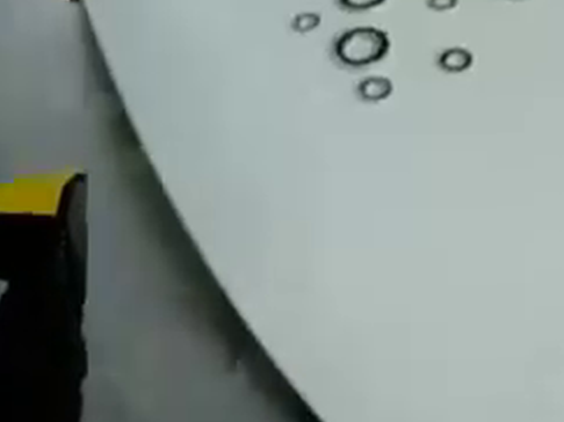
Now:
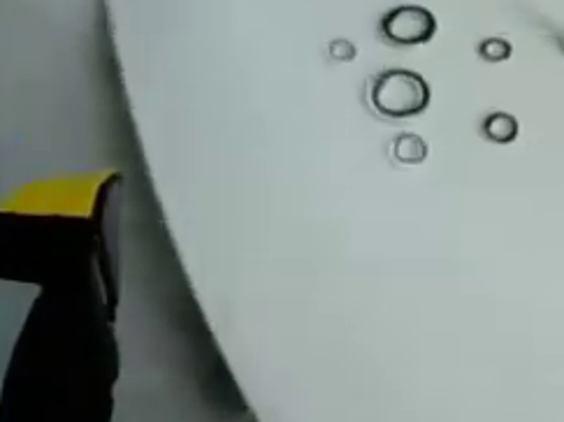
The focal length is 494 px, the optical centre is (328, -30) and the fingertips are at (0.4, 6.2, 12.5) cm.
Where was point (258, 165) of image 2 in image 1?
[242, 122]
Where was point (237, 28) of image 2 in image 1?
[212, 17]
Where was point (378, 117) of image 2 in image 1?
[343, 67]
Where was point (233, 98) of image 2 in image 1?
[213, 72]
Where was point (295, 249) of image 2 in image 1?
[282, 185]
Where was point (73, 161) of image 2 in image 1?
[64, 153]
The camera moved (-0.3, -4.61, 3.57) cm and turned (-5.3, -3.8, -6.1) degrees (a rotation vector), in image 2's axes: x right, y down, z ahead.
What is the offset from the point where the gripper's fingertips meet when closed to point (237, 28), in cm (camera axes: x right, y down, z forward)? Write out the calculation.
In image 1: (212, 17)
Lens distortion: small
With the camera's turn undone = (212, 17) rotated by (5.3, 3.8, 6.1) degrees = (245, -40)
Parallax in y = -40 - 28 = -68 px
Pixels from centre = -40 - (-30) = -10 px
Depth = (focal length * move down - pixels from centre * move ahead) / parallax = (494 * (-4.61) - (-10) * 3.57) / (-68) = (-2277.34 - (-35.7)) / (-68) = -2241.64 / (-68) = 33.0 cm
Right of the camera = (x - centre x) * depth / focal length = (237 - 328) * 33.0 / 494 = -6.1 cm
Down from the camera = (y - centre y) * depth / focal length = (28 - (-30)) * 33.0 / 494 = 3.9 cm
From the fingertips = (right, down, depth) - fingertips = (-6.1, 3.9, 33.0) - (0.4, 6.2, 12.5) = (-6.5, -2.3, 20.5) cm
If I closed now, would that point be between the fingertips? no
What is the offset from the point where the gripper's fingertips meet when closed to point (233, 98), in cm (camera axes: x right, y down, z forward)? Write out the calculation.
In image 1: (213, 72)
Lens distortion: small
With the camera's turn undone = (213, 72) rotated by (5.3, 3.8, 6.1) degrees = (241, 13)
Parallax in y = 13 - 98 = -85 px
Pixels from centre = 13 - (-30) = 43 px
Depth = (focal length * move down - pixels from centre * move ahead) / parallax = (494 * (-4.61) - 43 * 3.57) / (-85) = (-2277.34 - 153.51) / (-85) = -2430.85 / (-85) = 28.6 cm
Right of the camera: about -5.7 cm
Down from the camera: about 7.7 cm
From the fingertips = (right, down, depth) - fingertips = (-5.7, 7.7, 28.6) - (0.4, 6.2, 12.5) = (-6.1, 1.5, 16.1) cm
If I closed now, would that point be between the fingertips? no
